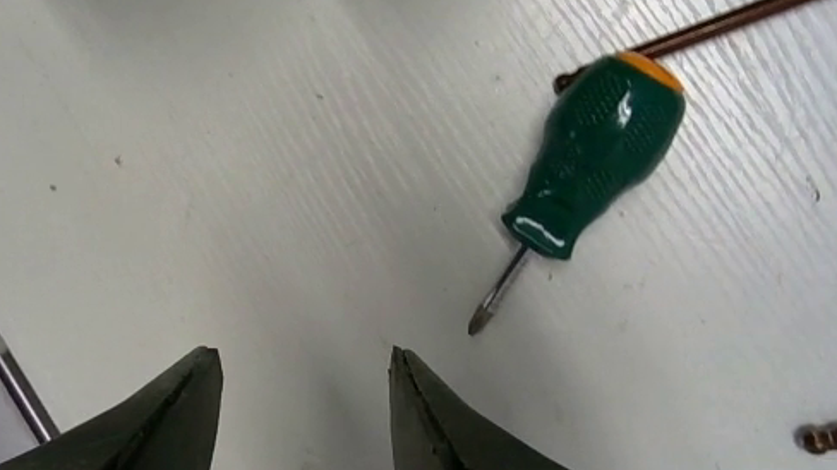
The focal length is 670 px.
The distance from the fingertips to the stubby green-handled screwdriver is 11 centimetres.
